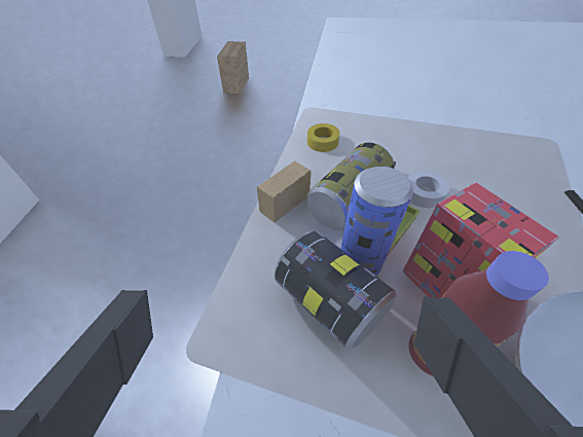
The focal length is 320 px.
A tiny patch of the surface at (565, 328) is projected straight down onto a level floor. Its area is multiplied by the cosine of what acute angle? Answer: ~37 degrees
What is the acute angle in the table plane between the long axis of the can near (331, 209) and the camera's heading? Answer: ~38 degrees
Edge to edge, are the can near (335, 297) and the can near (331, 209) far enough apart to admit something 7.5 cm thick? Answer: no
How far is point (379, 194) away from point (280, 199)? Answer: ~16.2 cm
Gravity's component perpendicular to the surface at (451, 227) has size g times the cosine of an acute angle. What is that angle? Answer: ~90 degrees
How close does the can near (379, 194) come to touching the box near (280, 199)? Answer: ~9.7 cm
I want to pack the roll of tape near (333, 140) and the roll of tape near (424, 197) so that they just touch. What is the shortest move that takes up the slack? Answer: ~13.2 cm
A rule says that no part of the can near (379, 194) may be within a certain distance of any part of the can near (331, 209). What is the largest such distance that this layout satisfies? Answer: ~1.6 cm
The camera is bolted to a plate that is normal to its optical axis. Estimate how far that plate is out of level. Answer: ~41 degrees
